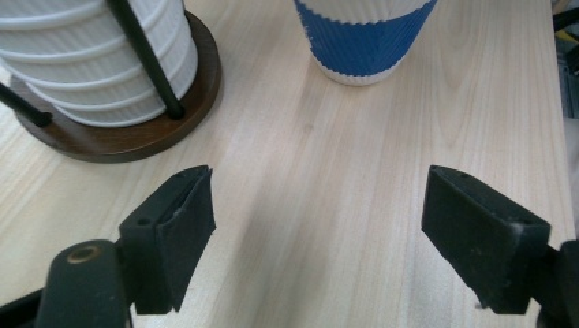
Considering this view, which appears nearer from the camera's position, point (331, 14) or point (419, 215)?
point (331, 14)

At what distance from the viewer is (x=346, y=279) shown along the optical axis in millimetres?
135

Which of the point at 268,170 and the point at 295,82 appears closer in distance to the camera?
the point at 268,170

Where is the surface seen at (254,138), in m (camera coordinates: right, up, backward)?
(-0.019, 0.014, -0.161)

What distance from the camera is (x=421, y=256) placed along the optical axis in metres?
0.142

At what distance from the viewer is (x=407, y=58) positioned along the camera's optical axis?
19.7 centimetres

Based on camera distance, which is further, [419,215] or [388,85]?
[388,85]

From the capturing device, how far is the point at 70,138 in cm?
14.1

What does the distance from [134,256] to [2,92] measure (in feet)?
0.368

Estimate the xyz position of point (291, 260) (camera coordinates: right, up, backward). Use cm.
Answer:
(0.1, -4.4, -13.6)

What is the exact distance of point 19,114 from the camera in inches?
5.26

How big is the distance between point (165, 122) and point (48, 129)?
0.055 m

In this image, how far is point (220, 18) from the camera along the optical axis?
196mm

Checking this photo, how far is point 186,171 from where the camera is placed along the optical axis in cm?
9.2

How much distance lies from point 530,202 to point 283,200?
5.26 inches

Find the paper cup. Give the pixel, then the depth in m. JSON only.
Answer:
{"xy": [365, 37], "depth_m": 0.139}

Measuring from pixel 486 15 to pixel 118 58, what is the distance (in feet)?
0.833

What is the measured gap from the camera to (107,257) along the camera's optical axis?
6.0cm
